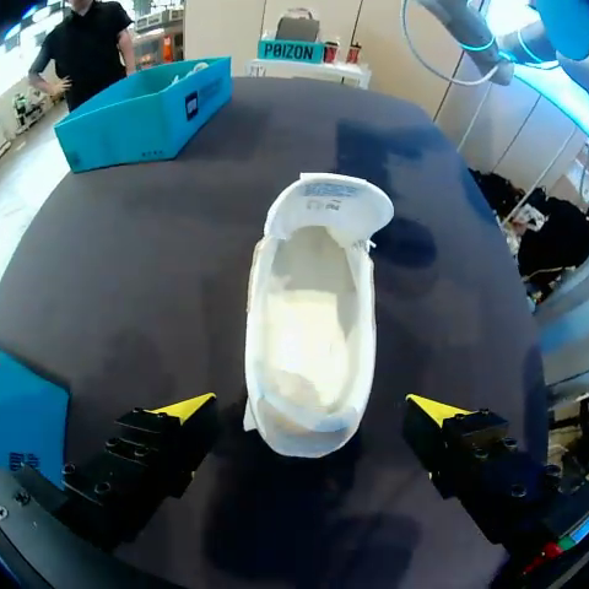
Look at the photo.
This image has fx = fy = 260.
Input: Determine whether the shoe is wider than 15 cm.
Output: No.
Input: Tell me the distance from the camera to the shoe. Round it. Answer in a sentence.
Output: As far as I can tell, the shoe is 25 cm from the camera.
